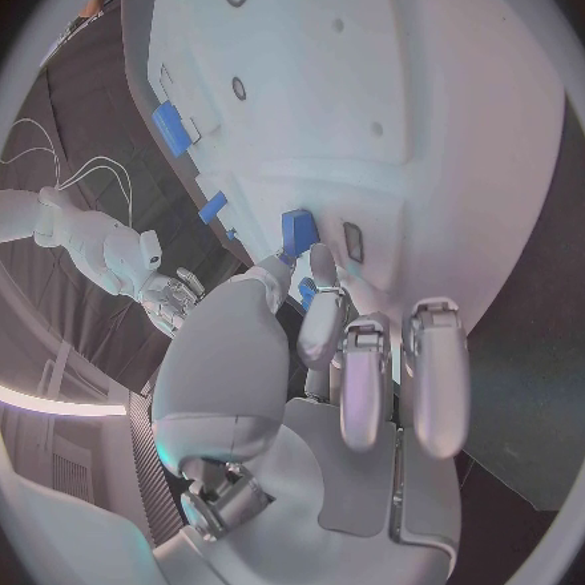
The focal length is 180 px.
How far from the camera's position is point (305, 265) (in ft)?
0.66

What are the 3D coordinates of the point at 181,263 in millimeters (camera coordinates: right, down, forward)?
(-623, -130, 907)

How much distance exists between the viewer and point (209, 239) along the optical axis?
0.98m

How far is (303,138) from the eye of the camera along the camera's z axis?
0.08 metres

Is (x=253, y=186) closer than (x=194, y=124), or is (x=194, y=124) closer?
(x=194, y=124)

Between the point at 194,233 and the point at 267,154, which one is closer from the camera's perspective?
the point at 267,154

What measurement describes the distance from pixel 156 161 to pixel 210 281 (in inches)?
24.83

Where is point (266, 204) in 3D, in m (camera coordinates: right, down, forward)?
(-0.026, -0.069, 0.168)

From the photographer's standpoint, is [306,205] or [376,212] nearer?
[376,212]

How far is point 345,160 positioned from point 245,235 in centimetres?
20.7

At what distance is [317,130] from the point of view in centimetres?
7.1

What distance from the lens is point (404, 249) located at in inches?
3.29

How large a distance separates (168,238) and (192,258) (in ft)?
0.54

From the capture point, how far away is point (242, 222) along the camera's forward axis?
0.754 ft

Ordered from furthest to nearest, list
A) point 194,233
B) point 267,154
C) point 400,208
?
point 194,233 > point 267,154 > point 400,208

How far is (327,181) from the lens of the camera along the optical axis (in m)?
0.10

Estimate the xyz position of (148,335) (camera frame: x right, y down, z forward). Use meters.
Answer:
(-0.962, 0.223, 0.976)

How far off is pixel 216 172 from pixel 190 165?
0.15 m

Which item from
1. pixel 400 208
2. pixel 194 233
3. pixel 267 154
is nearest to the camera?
pixel 400 208

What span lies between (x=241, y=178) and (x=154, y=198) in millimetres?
897

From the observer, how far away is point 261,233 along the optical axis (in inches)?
9.13

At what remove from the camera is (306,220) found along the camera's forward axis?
0.12m

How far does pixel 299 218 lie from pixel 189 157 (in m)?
0.29
